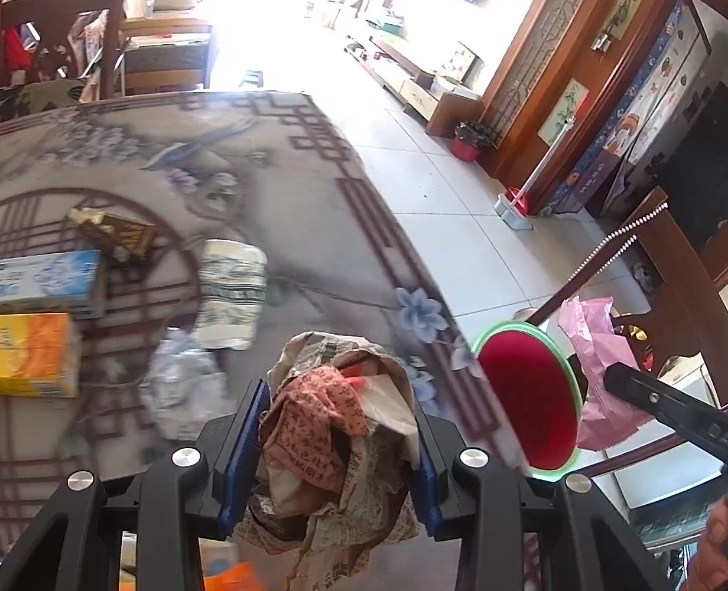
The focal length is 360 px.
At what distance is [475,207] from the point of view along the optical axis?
2027mm

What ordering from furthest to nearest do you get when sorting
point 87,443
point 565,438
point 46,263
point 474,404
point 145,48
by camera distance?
point 145,48 > point 565,438 > point 474,404 > point 46,263 > point 87,443

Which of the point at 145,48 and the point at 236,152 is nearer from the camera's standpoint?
the point at 236,152

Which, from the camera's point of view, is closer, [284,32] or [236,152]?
[236,152]

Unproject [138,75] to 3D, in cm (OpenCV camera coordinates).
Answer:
(-118.9, -121.6, 142.4)

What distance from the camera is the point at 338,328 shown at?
0.326 m

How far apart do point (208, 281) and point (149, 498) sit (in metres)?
0.205

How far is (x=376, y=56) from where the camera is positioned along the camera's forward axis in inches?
108.21

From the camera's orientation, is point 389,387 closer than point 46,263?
Yes

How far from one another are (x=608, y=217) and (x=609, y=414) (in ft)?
11.773

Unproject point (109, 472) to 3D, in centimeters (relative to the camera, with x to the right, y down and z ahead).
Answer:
(-17.5, 12.5, 18.5)

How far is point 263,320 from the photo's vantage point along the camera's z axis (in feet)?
0.995

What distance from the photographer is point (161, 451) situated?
211 mm

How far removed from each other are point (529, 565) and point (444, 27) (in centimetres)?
344.8

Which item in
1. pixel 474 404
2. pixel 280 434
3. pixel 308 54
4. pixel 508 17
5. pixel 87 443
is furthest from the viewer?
pixel 308 54

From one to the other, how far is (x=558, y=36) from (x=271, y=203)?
2366mm

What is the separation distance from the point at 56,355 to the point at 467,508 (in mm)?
262

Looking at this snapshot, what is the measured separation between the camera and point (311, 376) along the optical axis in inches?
3.53

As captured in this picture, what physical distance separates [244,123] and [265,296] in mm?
314

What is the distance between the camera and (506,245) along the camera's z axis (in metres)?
1.909

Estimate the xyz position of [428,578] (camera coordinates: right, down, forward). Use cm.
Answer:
(5.6, 21.8, 21.6)

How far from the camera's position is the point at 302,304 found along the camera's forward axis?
1.071 feet

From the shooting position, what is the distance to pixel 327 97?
2331mm
